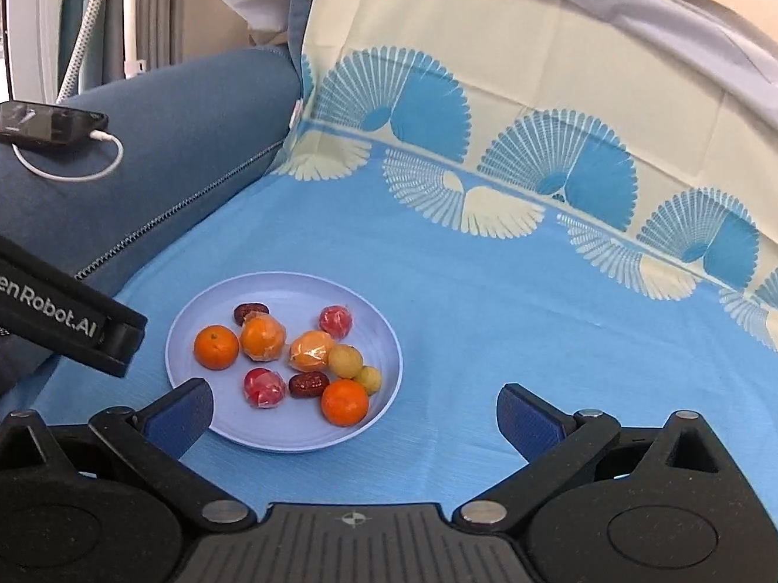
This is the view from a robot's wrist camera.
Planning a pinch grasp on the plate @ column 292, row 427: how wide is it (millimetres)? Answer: roughly 202 millimetres
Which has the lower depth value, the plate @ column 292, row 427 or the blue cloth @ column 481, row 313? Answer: It looks like the plate is nearer.
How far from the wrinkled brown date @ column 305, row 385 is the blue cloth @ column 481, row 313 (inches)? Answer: About 9.0 inches, straight-line.
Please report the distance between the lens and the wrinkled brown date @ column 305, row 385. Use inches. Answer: That's 13.7 inches.
